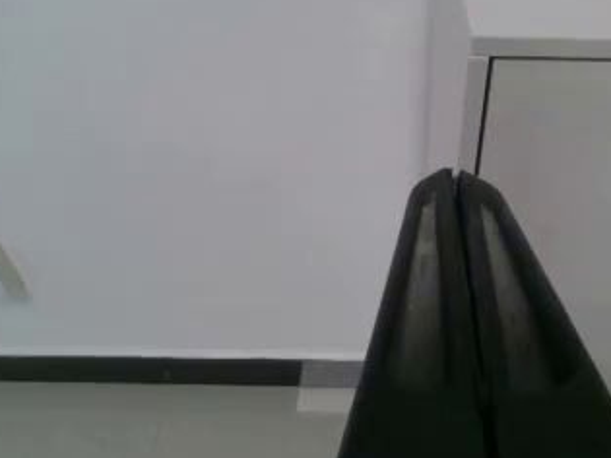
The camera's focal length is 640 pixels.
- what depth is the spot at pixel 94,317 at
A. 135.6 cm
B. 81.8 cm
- B
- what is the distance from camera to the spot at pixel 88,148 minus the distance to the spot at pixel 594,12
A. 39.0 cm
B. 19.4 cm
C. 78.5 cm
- A
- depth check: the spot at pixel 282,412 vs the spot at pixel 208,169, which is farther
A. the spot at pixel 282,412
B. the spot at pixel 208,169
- A
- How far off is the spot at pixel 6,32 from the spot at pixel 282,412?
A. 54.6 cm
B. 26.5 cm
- A
